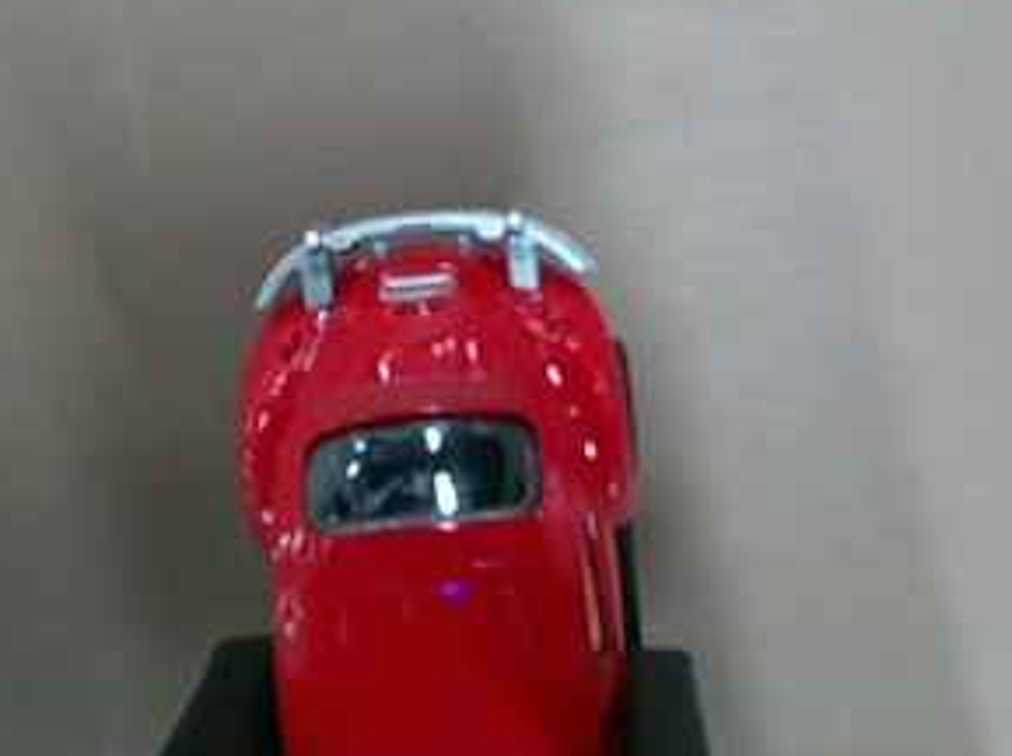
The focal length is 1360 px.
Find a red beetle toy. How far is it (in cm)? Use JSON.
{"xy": [439, 449], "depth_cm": 14.4}
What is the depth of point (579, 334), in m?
0.158
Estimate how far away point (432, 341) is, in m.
0.151
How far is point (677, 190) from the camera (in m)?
0.200
